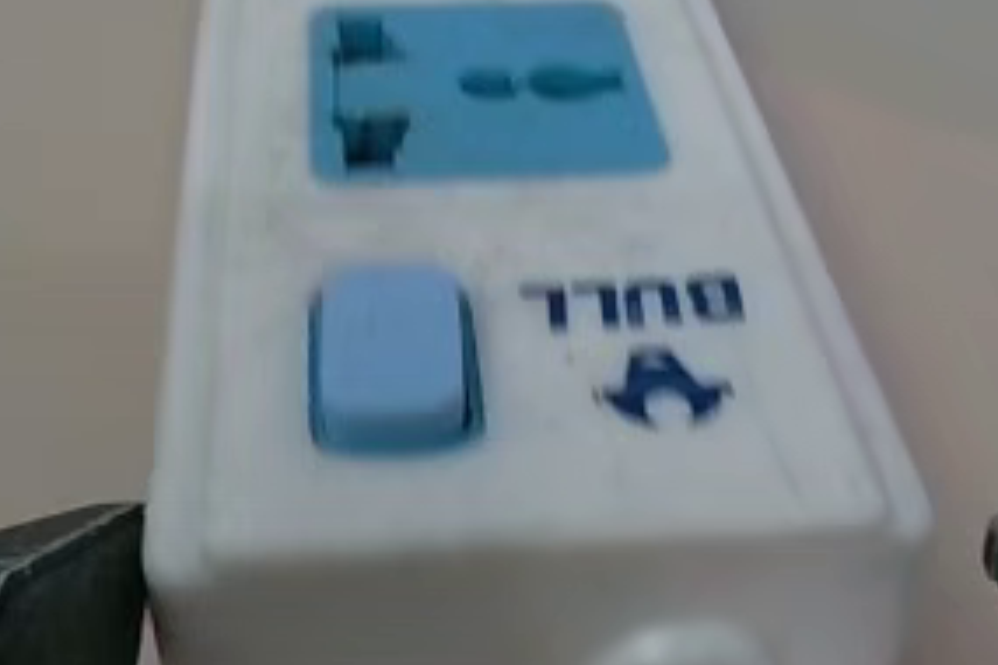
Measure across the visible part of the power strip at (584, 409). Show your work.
Real size ≈ 5.7 cm
Edge pixels: (157, 435), (881, 392)
Size in the image = √((881 - 157)² + (435 - 392)²) = 725 px
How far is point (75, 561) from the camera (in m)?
0.088
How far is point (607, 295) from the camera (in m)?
0.116
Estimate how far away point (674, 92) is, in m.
0.141
